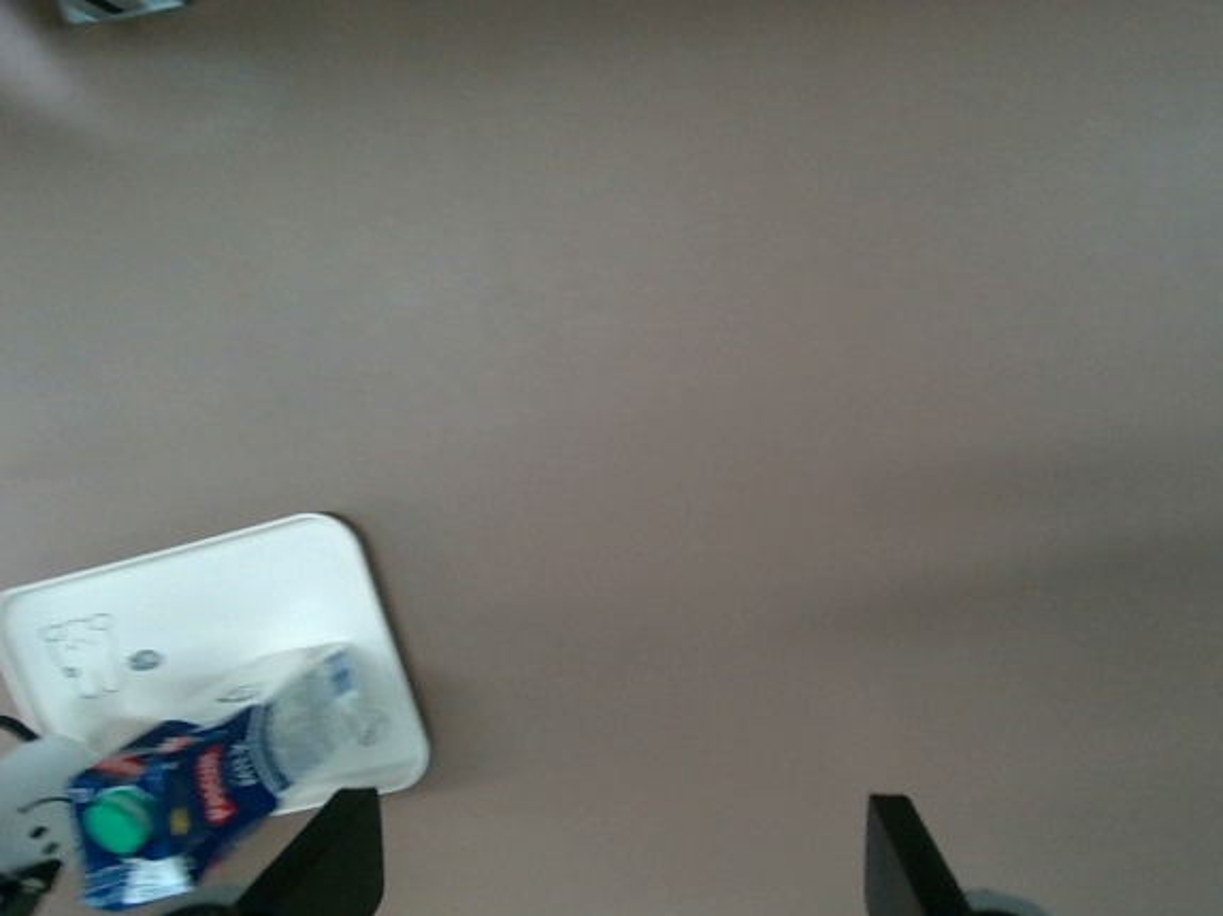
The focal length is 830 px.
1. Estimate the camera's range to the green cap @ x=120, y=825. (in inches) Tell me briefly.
The green cap @ x=120, y=825 lies at roughly 17 inches from the camera.
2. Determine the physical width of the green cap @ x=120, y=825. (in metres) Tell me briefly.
To fit around the green cap @ x=120, y=825, the fingers should spread 0.04 metres.
